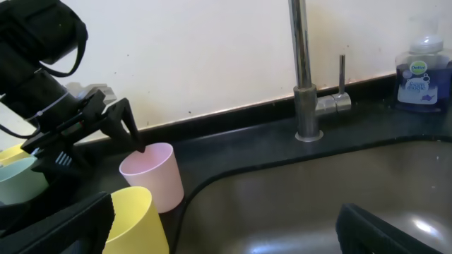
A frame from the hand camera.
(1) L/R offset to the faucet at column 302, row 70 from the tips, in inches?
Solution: Right: 4.9 inches
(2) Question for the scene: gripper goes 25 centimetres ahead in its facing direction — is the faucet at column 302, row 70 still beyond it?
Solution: Yes
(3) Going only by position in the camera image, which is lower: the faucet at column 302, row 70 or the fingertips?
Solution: The fingertips
